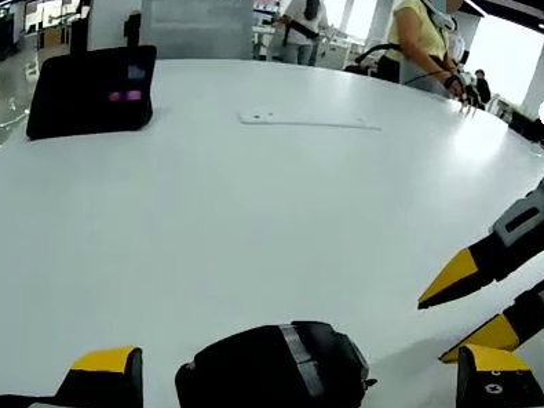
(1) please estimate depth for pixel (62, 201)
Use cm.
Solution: 27.1cm
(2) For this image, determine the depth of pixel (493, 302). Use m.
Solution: 0.233m
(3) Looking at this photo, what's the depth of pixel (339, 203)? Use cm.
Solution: 34.1cm
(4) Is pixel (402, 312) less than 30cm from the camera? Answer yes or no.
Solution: yes
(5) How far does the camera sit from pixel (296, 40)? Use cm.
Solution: 258.5cm
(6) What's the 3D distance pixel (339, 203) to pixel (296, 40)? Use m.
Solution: 2.780m
